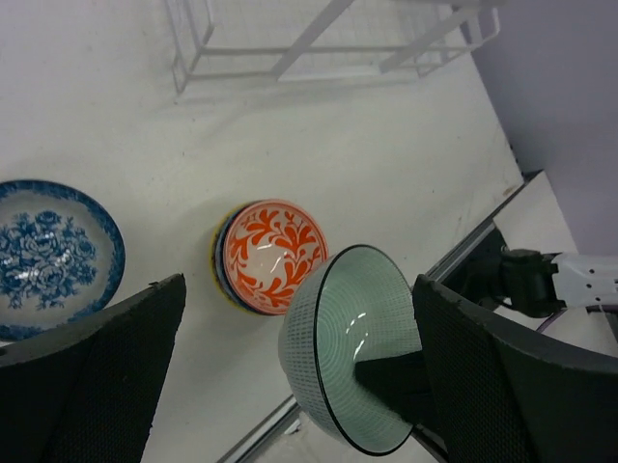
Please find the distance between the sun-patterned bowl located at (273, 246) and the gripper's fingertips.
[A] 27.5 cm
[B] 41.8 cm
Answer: [A]
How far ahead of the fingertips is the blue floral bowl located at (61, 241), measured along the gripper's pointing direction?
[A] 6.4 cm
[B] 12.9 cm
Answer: [B]
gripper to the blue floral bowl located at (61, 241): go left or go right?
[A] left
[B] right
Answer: [A]
